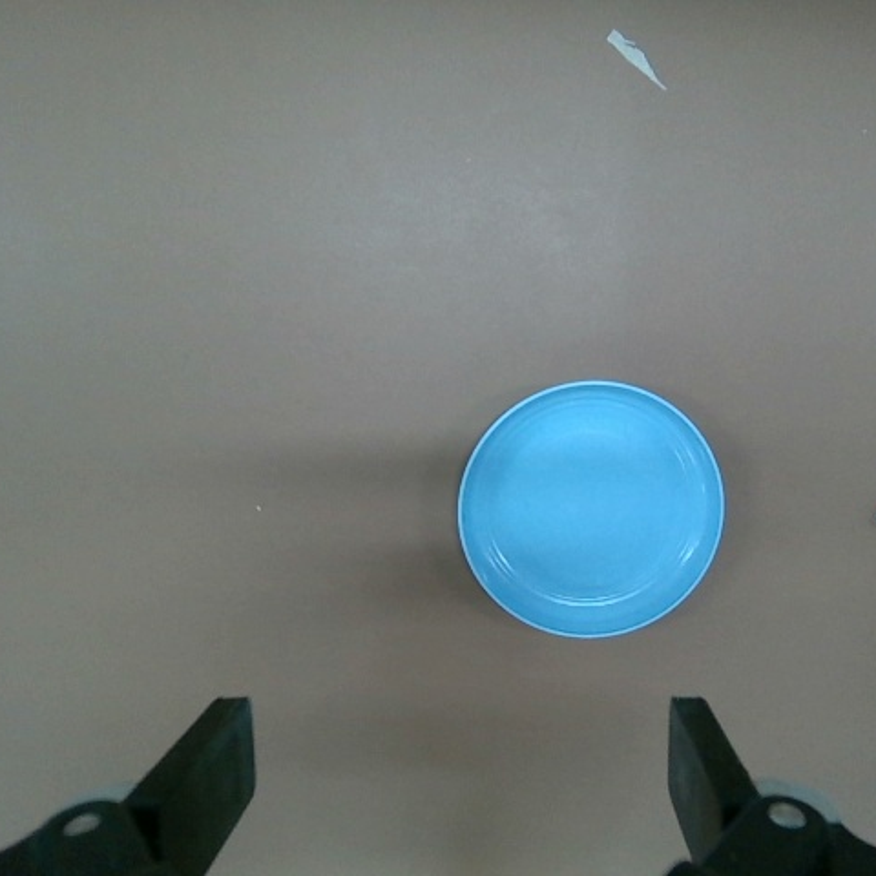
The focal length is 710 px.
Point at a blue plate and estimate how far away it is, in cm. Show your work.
Pixel: (594, 493)
Endpoints: (458, 509), (723, 509)
Size in pixels = 723 - 458 = 265 px
Real size ≈ 19.6 cm
Depth = focal length · real size / size in pixels = 710 · 19.6 / 265 = 52.5 cm
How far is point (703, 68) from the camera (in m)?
0.496
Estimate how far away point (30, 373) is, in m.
0.518
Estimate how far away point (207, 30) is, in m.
0.482
